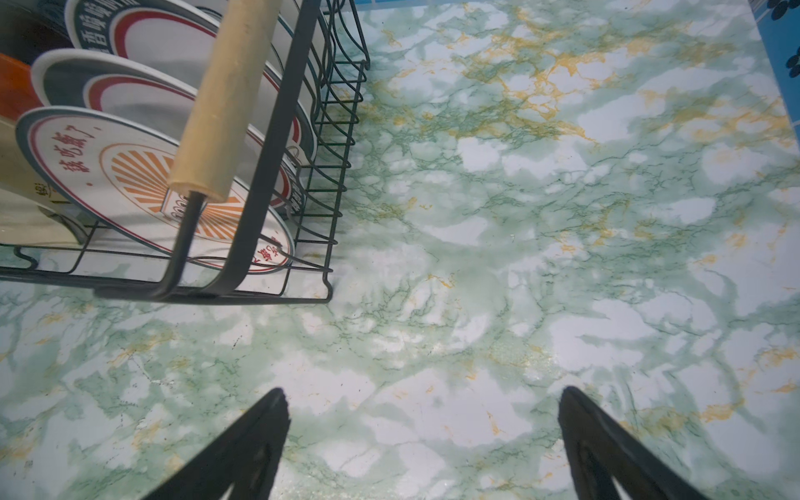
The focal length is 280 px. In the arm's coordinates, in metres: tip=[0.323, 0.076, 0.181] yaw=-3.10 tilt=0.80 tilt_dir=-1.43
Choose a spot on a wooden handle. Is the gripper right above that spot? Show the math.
Wooden handle: pixel (206, 158)
Spot straight below the gripper: (438, 366)
Gap right in the picture ≈ -0.074 m
Gap up in the picture ≈ 0.077 m
Picture right, in the arm's axes = (cos(yaw), sin(yaw)) = (cos(-3.10), sin(-3.10)) = (-0.999, -0.042)
Picture up, in the arm's axes = (-sin(yaw), cos(yaw)) = (0.042, -0.999)
Move = gap right × picture right + gap up × picture up = -0.074 × (-0.999, -0.042) + 0.077 × (0.042, -0.999) = (0.077, -0.074) m
Target = tip + move = (0.323, 0.076) + (0.077, -0.074) = (0.400, 0.002) m
Length of the move = √(0.077² + (-0.074)²) = 0.107 m
Lined up (within 0.02 m)? 0.107 ≥ 0.02, so no
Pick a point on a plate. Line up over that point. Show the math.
Plate: pixel (109, 174)
Spot straight below the gripper: (438, 366)
Gap right in the picture ≈ -0.244 m
Gap up in the picture ≈ 0.134 m
Picture right, in the arm's axes = (cos(yaw), sin(yaw)) = (cos(-3.10), sin(-3.10)) = (-0.999, -0.042)
Picture up, in the arm's axes = (-sin(yaw), cos(yaw)) = (0.042, -0.999)
Move = gap right × picture right + gap up × picture up = -0.244 × (-0.999, -0.042) + 0.134 × (0.042, -0.999) = (0.249, -0.124) m
Target = tip + move = (0.323, 0.076) + (0.249, -0.124) = (0.572, -0.048) m
Length of the move = √(0.249² + (-0.124)²) = 0.278 m
Lined up to begin with (within 0.02 m)? 0.278 ≥ 0.02, so no
